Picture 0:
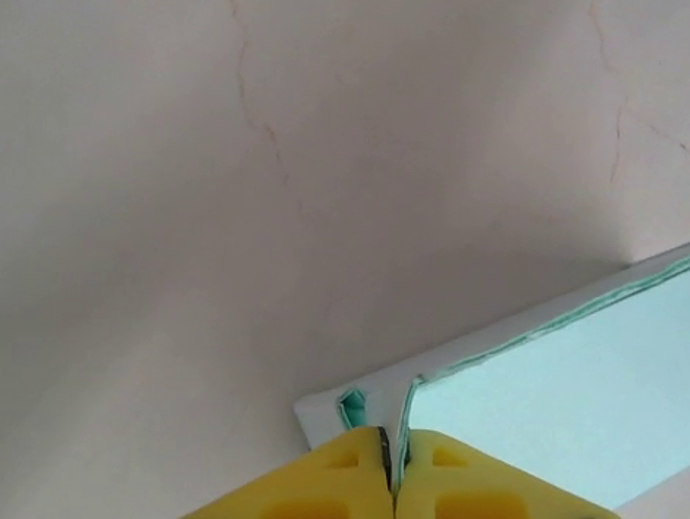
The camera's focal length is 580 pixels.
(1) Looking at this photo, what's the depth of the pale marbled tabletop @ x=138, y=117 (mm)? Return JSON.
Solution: {"result_mm": 219}
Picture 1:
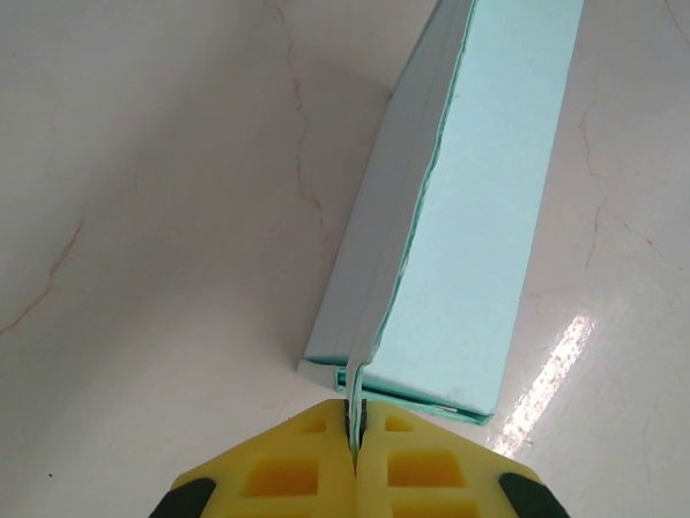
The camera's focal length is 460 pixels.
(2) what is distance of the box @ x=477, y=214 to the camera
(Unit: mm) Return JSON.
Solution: {"result_mm": 123}
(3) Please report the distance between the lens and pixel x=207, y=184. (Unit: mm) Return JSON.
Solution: {"result_mm": 218}
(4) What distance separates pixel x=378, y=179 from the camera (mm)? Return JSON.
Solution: {"result_mm": 191}
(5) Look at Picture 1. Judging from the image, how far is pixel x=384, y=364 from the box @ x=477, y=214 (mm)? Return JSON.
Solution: {"result_mm": 49}
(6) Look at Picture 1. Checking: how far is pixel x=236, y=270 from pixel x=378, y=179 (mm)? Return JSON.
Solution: {"result_mm": 79}
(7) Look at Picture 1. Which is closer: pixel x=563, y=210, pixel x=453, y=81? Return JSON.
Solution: {"result": "pixel x=453, y=81"}
